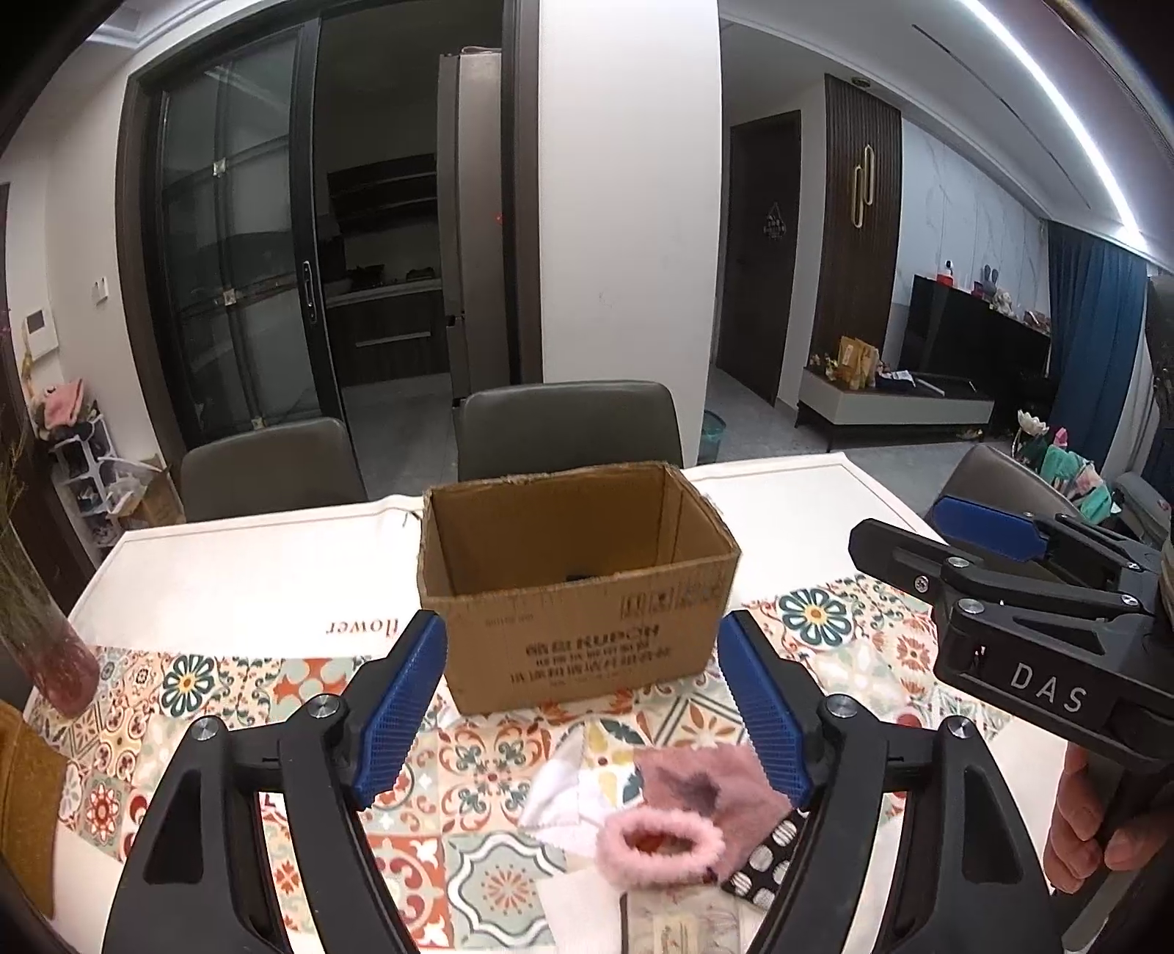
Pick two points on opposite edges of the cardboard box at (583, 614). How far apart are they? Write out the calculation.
Physical span ~ 20.3 cm
Edge pixels: (567, 472), (593, 695)
Span in the image = sqrt((593 - 567)**2 + (695 - 472)**2) = 225 px
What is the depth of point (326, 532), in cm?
57.9
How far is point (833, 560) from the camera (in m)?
0.53
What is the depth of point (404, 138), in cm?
228.4
